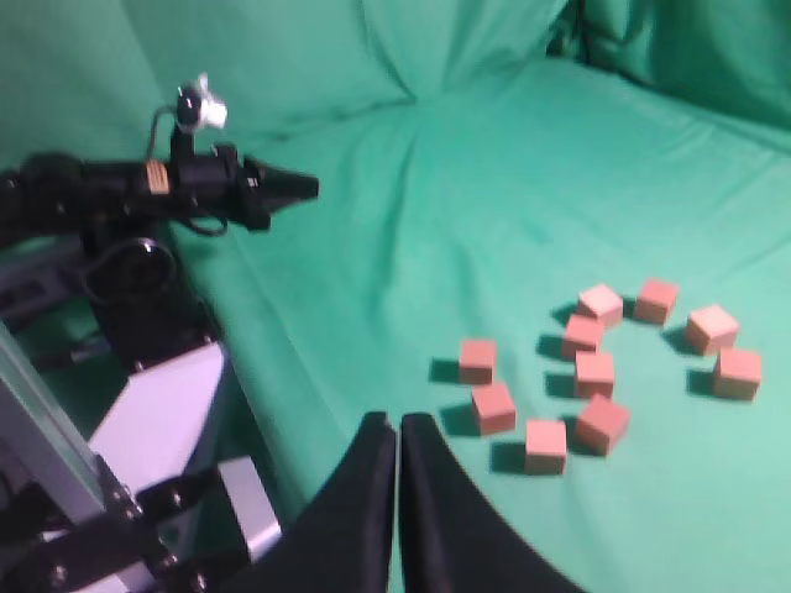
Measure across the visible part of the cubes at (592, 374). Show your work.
True size: about 3.0 cm
Opposite edges: (575, 374), (613, 374)
Size in the image = 613 - 575 = 38 px
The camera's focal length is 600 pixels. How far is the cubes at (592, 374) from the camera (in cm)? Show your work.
Depth = focal length * true size / size in the image = 600 * 3.0 / 38 = 47.4 cm
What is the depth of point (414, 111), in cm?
100.5
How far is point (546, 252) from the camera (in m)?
0.68
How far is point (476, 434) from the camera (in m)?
0.50
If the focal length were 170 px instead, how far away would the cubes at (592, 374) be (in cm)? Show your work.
Depth = focal length * true size / size in the image = 170 * 3.0 / 38 = 13.4 cm
